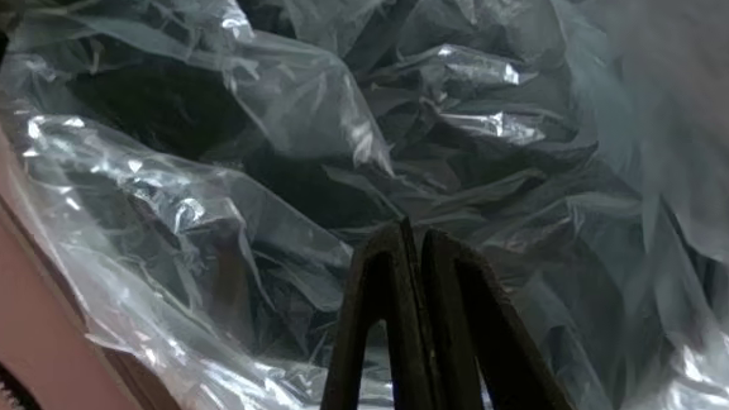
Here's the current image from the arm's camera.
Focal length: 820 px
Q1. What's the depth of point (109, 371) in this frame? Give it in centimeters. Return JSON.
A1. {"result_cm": 87.3}

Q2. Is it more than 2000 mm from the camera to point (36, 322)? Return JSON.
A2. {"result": false}

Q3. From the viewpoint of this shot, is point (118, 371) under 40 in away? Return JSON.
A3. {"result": true}

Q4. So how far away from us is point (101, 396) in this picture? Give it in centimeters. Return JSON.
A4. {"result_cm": 86.2}

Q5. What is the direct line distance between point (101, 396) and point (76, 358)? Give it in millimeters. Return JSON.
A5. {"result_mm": 50}

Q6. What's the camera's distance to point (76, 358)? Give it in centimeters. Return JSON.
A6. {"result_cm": 84.9}

